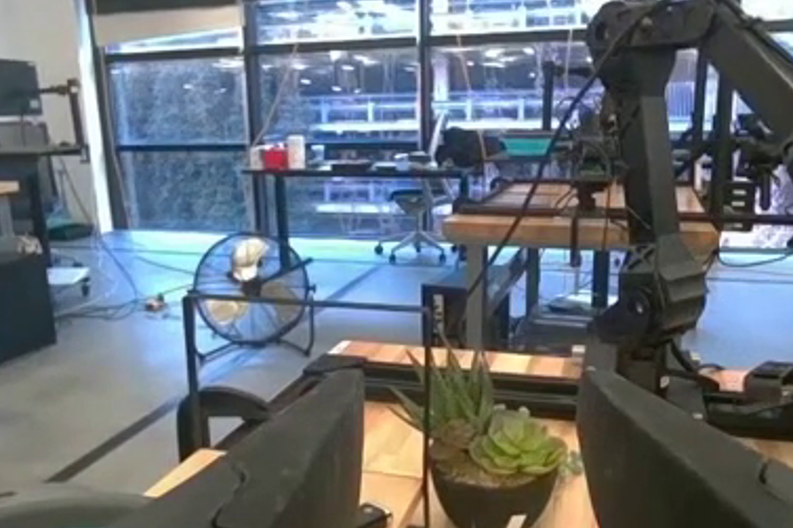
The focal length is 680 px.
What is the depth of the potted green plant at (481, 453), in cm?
50.4
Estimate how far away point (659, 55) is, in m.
0.636
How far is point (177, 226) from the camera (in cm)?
518.6
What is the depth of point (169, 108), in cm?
499.4
